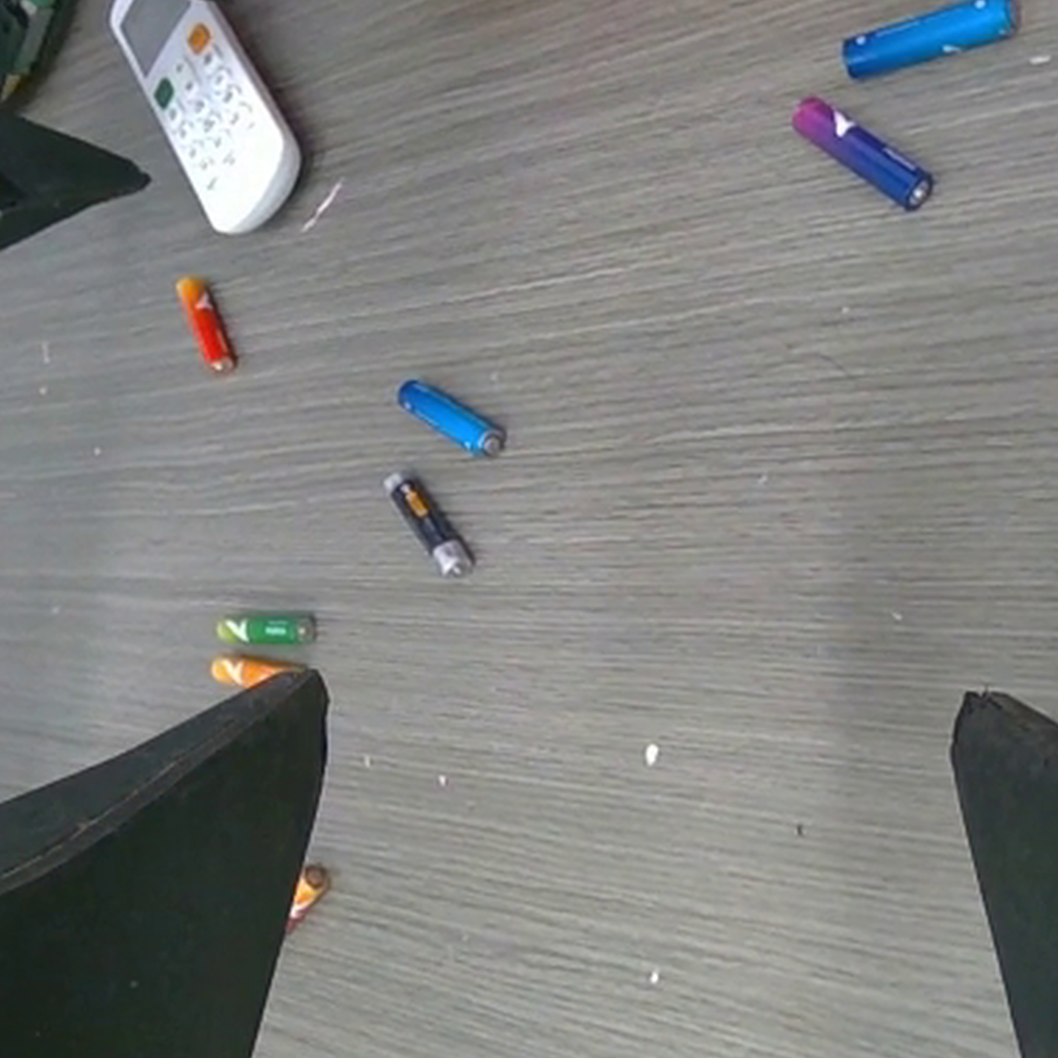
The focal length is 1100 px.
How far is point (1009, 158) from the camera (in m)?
0.267
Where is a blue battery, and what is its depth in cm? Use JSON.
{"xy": [972, 23], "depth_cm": 26.4}
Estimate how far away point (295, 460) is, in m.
0.400
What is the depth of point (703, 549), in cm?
30.6
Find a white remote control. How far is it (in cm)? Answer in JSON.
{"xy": [239, 155], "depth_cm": 39.5}
